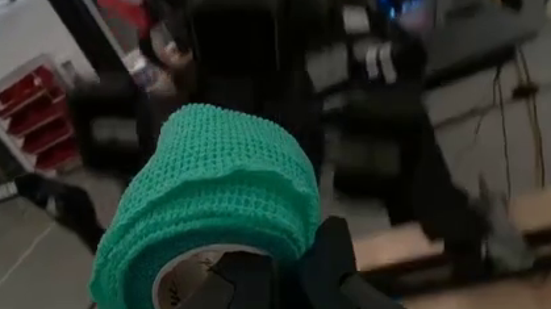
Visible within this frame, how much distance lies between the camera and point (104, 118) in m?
0.224

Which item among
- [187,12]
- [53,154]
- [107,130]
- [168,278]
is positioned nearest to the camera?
[168,278]

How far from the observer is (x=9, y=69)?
15.194ft

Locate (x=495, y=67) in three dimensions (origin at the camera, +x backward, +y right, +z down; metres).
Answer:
(-0.981, 0.474, -0.188)

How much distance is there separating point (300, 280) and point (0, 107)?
224.91 inches

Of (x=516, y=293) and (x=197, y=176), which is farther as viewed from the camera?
(x=516, y=293)

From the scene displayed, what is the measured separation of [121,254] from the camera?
8.5cm

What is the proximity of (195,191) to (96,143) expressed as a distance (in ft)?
0.534

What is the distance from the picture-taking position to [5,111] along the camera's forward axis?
4.725 metres

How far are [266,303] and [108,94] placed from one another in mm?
188

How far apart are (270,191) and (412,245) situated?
2.666ft

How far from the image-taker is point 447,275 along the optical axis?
0.750m

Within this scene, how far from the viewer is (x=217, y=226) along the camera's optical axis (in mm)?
83

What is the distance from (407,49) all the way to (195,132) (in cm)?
47.1

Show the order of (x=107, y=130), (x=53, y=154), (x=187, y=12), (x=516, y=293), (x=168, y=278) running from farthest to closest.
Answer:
(x=53, y=154) > (x=516, y=293) > (x=107, y=130) > (x=187, y=12) > (x=168, y=278)

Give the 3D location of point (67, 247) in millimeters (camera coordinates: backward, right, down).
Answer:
(-3762, -1952, 879)

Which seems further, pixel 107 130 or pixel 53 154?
pixel 53 154

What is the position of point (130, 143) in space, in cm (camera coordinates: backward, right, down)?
(-23.2, -8.2, -0.6)

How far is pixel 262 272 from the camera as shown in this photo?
0.073 m

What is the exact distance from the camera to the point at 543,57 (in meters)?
2.838

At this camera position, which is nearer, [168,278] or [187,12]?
[168,278]

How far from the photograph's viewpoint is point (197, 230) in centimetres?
8.3

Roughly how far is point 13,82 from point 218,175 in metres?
5.578
